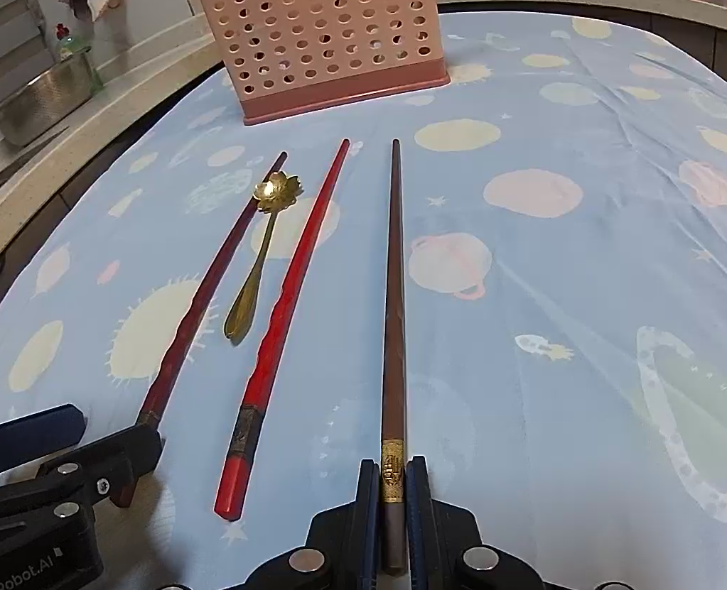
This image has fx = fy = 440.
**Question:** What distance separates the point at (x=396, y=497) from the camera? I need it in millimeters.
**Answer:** Its depth is about 112 millimeters.

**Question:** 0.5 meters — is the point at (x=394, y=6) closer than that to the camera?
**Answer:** Yes.

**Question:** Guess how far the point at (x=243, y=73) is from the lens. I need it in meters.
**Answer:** The depth is 0.344 meters.

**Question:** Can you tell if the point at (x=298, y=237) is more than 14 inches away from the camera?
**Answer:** No.

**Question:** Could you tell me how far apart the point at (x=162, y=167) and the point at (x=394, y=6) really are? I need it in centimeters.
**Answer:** Looks like 23.5 centimeters.

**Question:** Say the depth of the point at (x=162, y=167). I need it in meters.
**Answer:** I'd say 0.354 meters.

